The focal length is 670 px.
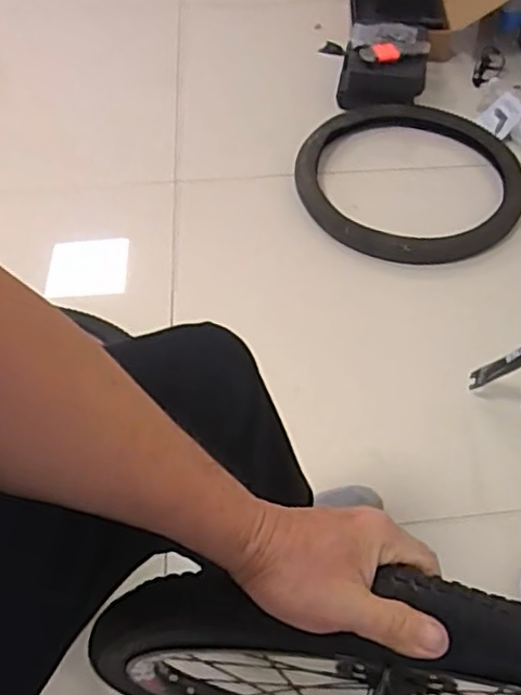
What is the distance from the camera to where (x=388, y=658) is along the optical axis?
1.313ft

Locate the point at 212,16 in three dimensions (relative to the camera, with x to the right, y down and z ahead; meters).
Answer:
(-0.140, -1.014, 2.014)

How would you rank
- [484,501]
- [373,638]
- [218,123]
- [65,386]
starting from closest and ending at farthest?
[65,386] → [373,638] → [484,501] → [218,123]

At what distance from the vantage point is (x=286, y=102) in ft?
6.312

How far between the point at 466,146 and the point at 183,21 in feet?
3.605

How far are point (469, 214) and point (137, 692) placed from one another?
3.299ft

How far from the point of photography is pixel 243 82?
202.8 centimetres

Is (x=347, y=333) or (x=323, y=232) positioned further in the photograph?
(x=323, y=232)

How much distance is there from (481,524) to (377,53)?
1.056m

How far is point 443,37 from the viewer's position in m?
1.728

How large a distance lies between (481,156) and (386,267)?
1.264ft

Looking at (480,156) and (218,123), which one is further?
(218,123)

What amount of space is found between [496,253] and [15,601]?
42.51 inches

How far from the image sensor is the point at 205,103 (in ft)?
6.995

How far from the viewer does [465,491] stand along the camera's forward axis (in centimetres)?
98.2

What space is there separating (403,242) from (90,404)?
994mm

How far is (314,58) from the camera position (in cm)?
180.0

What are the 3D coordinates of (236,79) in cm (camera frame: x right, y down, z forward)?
(-6.7, -82.5, 202.5)

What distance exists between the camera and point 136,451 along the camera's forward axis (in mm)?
363

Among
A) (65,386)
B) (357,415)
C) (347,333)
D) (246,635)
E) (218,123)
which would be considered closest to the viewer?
(65,386)

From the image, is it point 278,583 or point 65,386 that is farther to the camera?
point 278,583

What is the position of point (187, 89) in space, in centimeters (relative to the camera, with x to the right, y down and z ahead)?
(-22.7, -83.8, 215.0)

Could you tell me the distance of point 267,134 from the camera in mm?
2028
